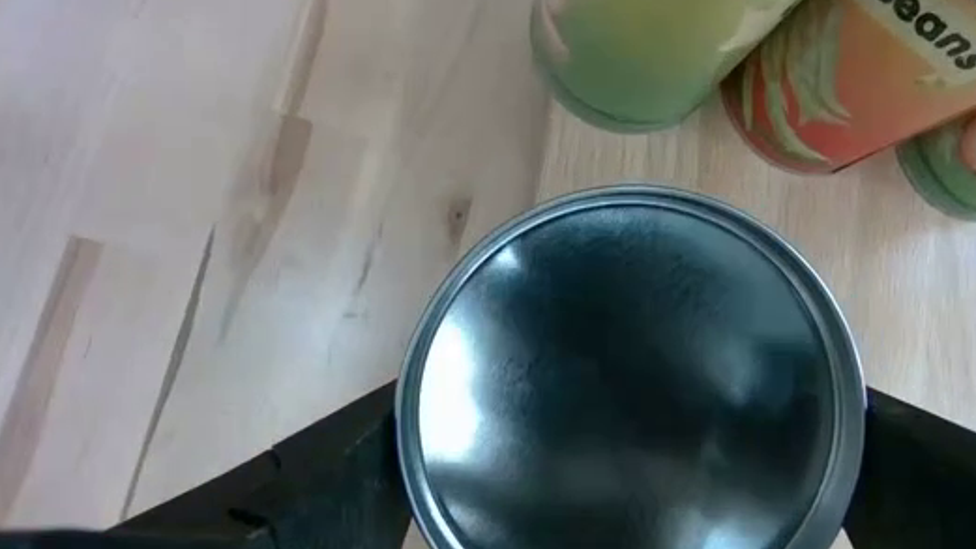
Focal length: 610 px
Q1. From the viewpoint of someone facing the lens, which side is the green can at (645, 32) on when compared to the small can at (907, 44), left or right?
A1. right

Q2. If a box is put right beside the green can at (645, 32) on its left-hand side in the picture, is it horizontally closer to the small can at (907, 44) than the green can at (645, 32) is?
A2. no

